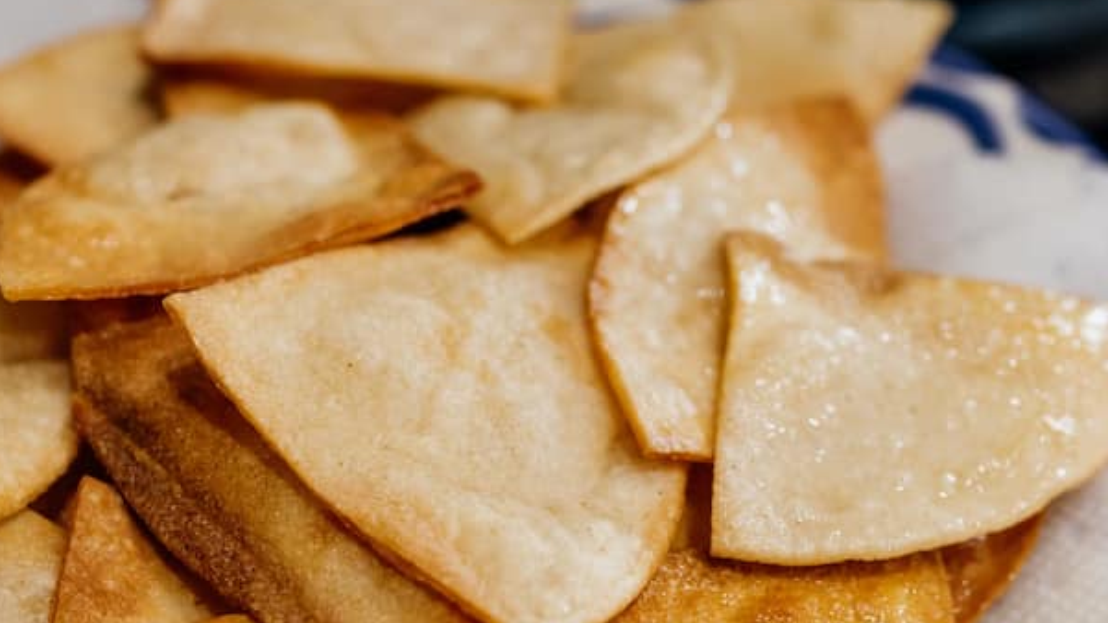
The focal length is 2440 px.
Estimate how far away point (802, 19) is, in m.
0.443
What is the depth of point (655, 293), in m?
0.368
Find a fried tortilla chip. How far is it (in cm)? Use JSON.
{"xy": [454, 419], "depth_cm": 34.5}
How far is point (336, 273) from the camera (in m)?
0.360
